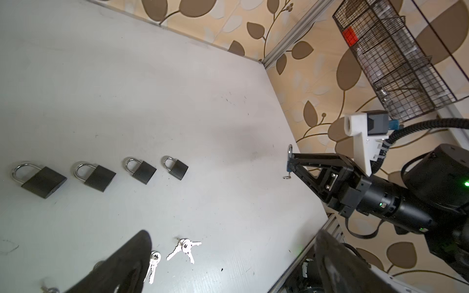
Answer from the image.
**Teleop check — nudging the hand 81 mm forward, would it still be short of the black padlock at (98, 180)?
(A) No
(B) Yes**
(B) Yes

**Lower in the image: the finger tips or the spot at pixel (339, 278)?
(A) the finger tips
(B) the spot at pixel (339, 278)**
(B) the spot at pixel (339, 278)

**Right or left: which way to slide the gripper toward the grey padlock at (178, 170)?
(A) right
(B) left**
(B) left

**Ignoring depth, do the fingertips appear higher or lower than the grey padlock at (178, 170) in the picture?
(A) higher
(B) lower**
(B) lower

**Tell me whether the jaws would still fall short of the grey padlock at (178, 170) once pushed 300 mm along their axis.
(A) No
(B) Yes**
(A) No

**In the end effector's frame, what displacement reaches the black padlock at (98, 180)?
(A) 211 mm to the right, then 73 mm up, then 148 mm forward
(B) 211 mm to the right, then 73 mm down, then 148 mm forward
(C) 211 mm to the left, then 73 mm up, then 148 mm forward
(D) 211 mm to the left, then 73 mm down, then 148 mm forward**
(D) 211 mm to the left, then 73 mm down, then 148 mm forward

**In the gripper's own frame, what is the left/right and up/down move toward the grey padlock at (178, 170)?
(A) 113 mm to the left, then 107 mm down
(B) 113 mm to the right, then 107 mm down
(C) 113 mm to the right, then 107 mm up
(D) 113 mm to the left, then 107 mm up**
(A) 113 mm to the left, then 107 mm down

